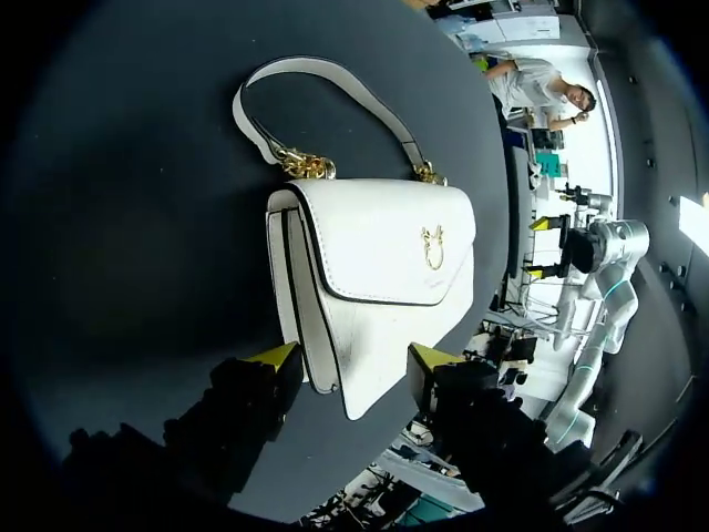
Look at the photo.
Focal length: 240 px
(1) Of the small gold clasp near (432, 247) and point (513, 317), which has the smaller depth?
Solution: Looks like the small gold clasp near (432, 247).
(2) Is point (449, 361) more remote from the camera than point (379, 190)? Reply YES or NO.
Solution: NO
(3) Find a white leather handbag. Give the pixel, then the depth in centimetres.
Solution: (377, 267), 11.7 cm
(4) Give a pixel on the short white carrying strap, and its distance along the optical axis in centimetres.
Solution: (334, 74), 13.9 cm
